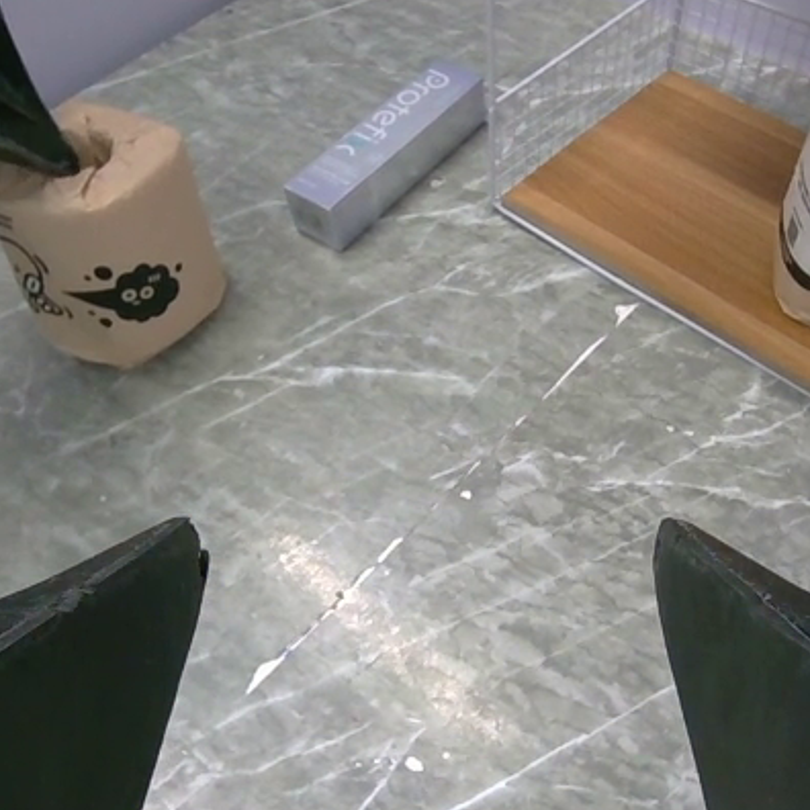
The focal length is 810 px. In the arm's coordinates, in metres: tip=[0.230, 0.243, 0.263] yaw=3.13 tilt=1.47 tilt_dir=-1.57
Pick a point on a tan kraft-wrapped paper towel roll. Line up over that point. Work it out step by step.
Tan kraft-wrapped paper towel roll: at (107, 244)
Going straight down, the gripper lands at: (497, 796)
Gap right in the image ≈ -0.197 m
Gap up in the image ≈ 0.258 m
Image right, in the arm's axes = (cos(yaw), sin(yaw)) = (cos(3.13), sin(3.13)) = (-1.000, 0.012)
Image up, in the arm's axes = (-sin(yaw), cos(yaw)) = (-0.012, -1.000)
Move = gap right × image right + gap up × image up = -0.197 × (-1.000, 0.012) + 0.258 × (-0.012, -1.000) = (0.194, -0.260) m
New position = tip + move = (0.230, 0.243) + (0.194, -0.260) = (0.424, -0.017) m
Length of the move = √(0.194² + (-0.260)²) = 0.324 m
Lined up to begin with (within 0.02 m)? 0.324 ≥ 0.02, so no
